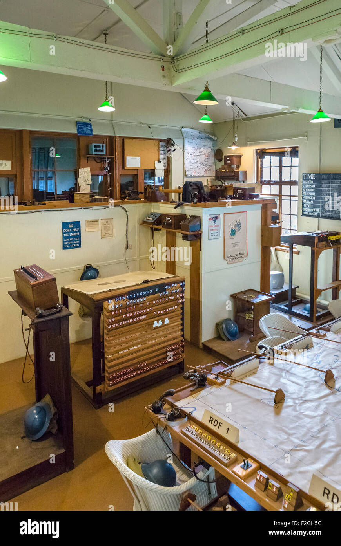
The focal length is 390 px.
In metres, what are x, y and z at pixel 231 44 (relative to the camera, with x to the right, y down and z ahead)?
(0.60, -2.24, 3.80)

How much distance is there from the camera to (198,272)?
16.4ft

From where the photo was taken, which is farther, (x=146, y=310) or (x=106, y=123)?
(x=106, y=123)

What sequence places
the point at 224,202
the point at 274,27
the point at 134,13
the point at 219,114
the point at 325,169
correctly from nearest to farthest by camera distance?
the point at 274,27, the point at 134,13, the point at 224,202, the point at 325,169, the point at 219,114

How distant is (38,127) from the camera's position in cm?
638

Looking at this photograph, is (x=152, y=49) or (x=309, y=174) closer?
(x=152, y=49)

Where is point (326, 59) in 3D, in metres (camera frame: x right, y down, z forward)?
(2.34, -3.20, 5.80)

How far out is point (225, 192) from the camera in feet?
18.1

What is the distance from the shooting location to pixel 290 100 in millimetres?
5711

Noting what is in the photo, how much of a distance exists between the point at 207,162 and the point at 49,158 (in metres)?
3.65

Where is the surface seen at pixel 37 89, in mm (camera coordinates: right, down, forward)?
(-2184, -2992, 6316)

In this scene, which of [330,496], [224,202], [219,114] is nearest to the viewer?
[330,496]

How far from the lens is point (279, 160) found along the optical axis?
25.1 feet

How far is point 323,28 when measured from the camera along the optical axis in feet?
9.85

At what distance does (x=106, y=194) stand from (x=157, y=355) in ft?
13.7

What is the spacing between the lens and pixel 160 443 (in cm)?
247

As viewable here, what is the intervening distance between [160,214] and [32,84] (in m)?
3.18

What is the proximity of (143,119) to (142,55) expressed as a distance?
3.47 meters

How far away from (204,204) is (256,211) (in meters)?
1.03

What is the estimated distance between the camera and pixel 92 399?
397 cm

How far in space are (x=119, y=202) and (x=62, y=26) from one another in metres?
2.80

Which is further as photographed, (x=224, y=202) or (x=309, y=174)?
(x=309, y=174)

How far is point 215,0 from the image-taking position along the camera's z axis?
379cm
